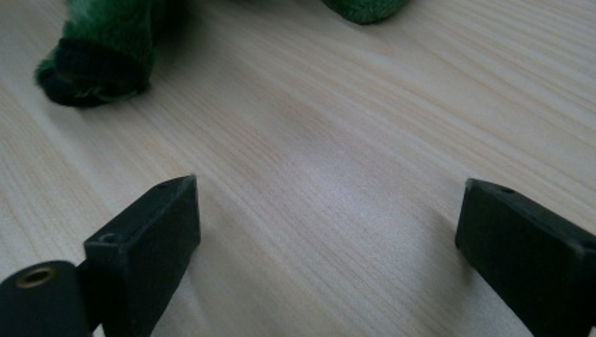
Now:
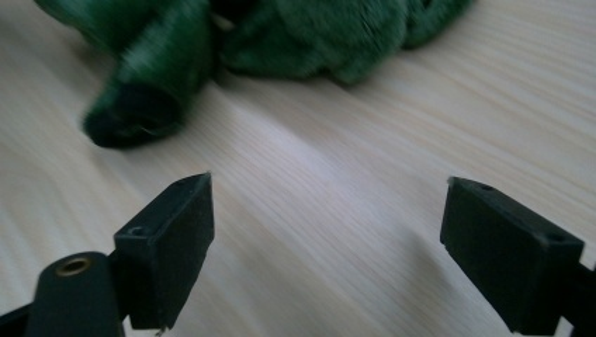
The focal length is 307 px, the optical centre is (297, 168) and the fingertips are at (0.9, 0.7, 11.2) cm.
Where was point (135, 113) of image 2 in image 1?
[83, 76]
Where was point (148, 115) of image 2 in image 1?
[99, 79]
